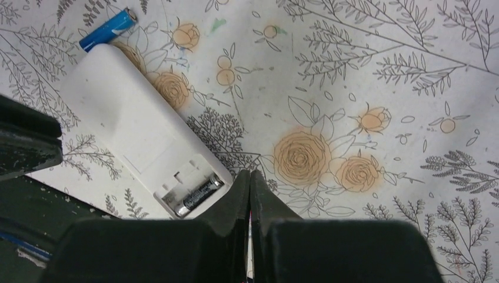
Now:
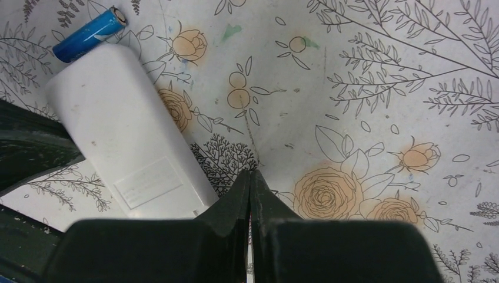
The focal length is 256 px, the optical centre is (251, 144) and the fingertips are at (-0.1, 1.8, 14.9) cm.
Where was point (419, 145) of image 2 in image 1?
[373, 110]
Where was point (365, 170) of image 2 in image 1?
[331, 133]
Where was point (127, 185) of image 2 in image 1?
[135, 153]
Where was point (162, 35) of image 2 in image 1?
[164, 29]
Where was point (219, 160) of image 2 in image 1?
[211, 129]
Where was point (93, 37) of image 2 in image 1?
[111, 32]
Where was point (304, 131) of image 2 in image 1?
[279, 102]
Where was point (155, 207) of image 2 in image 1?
[159, 168]
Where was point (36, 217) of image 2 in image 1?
[59, 187]
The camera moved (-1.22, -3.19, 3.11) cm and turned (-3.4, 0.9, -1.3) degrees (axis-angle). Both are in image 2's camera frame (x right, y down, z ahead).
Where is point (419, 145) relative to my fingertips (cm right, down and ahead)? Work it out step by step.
In image 1: (373, 110)
Lens distortion: small
With the camera's turn undone = (373, 110) rotated by (3.4, -0.9, 1.3) degrees = (370, 97)
Disparity in x = 370 - 419 = -49 px
Pixels from centre = 370 - 251 = 119 px
Depth = (focal length * move right - pixels from centre * move ahead) / disparity = (256 * (-1.22) - 119 * 3.11) / (-49) = (-312.32 - 370.09) / (-49) = -682.41 / (-49) = 13.9 cm
Right of the camera: about 9.3 cm
Down from the camera: about 0.1 cm
From the fingertips = (right, down, depth) - fingertips = (9.3, 0.1, 13.9) - (-0.1, 1.8, 14.9) = (9.4, -1.7, -1.0) cm
If I closed now, would that point be between the fingertips? no
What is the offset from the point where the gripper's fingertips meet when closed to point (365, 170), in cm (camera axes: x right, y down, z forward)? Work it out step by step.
In image 1: (331, 133)
Lens distortion: small
With the camera's turn undone = (331, 133) rotated by (3.4, -0.9, 1.3) degrees = (327, 120)
Disparity in y = 120 - 170 = -50 px
Pixels from centre = 120 - 144 = -24 px
Depth = (focal length * move down - pixels from centre * move ahead) / disparity = (256 * (-3.19) - (-24) * 3.11) / (-50) = (-816.64 - (-74.64)) / (-50) = -742 / (-50) = 14.8 cm
Right of the camera = (x - centre x) * depth / focal length = (365 - 251) * 14.8 / 256 = 6.6 cm
Down from the camera = (y - centre y) * depth / focal length = (170 - 144) * 14.8 / 256 = 1.5 cm
From the fingertips = (right, down, depth) - fingertips = (6.6, 1.5, 14.8) - (-0.1, 1.8, 14.9) = (6.7, -0.3, -0.1) cm
If I closed now, would that point be between the fingertips? no
